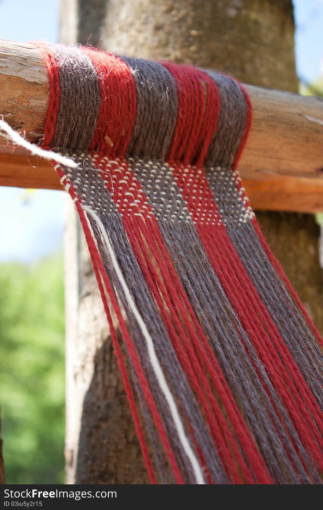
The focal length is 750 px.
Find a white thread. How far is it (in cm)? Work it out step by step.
Position in the image: (150, 352)
Opposite edges: (84, 205), (203, 483)
Size in pixels = sqrt((203 - 84)^2 + (483 - 205)^2) = 302 px
True size ≈ 18.0 cm
Distance = focal length * true size / size in pixels = 750 * 18.0 / 302 = 44.7 cm
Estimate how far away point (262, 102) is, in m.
0.609
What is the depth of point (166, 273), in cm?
50.4
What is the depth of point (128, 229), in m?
0.509
